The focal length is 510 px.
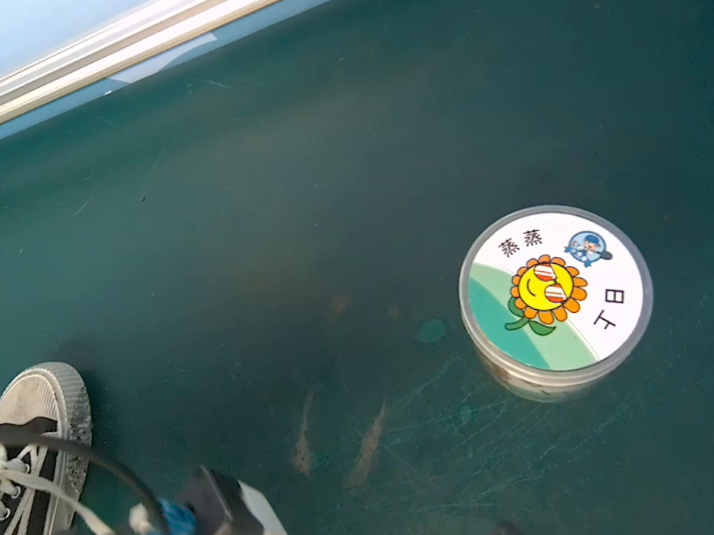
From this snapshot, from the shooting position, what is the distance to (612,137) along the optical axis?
0.378 meters

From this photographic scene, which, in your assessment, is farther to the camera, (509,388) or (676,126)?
(676,126)

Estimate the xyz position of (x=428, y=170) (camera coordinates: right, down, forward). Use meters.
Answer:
(0.050, -0.070, 0.405)

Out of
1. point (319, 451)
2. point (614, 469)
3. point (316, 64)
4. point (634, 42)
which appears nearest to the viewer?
point (614, 469)

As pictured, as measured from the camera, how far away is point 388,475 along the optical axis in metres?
0.340

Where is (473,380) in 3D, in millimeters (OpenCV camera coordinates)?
(71, 67, 348)

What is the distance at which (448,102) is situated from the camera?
42.0cm

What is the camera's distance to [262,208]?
0.433 m

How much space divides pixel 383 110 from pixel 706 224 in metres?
0.228

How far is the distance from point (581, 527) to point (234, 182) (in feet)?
1.122

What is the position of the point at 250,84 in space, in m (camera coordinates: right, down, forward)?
(-0.107, -0.167, 0.484)

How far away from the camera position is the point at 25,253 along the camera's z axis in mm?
493

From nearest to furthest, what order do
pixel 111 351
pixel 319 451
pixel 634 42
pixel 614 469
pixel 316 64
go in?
pixel 614 469, pixel 319 451, pixel 634 42, pixel 111 351, pixel 316 64

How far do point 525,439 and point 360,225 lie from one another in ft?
0.581

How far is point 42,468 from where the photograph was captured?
35.6 centimetres

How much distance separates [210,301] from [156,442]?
4.46 inches

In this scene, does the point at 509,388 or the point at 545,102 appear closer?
the point at 509,388

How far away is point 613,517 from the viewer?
307 millimetres

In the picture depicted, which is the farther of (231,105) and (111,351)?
(231,105)

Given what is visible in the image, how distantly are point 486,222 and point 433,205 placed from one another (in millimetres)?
39

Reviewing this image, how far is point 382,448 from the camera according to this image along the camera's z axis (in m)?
0.347

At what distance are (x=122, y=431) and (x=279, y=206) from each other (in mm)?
218

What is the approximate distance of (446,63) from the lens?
1.418 ft
